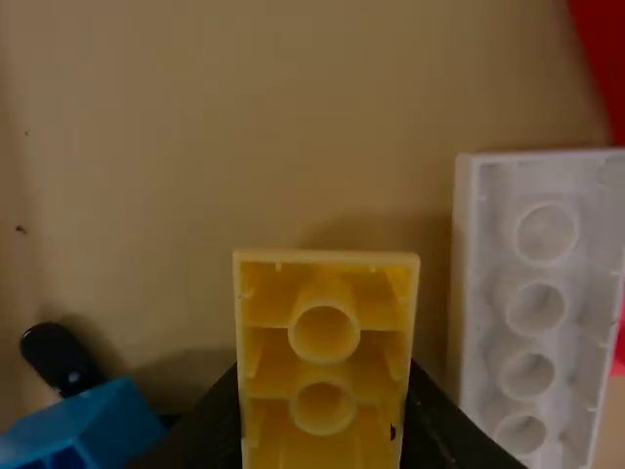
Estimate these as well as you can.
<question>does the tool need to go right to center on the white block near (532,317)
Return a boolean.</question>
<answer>True</answer>
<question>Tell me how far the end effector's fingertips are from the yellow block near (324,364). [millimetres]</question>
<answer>24 millimeters.</answer>
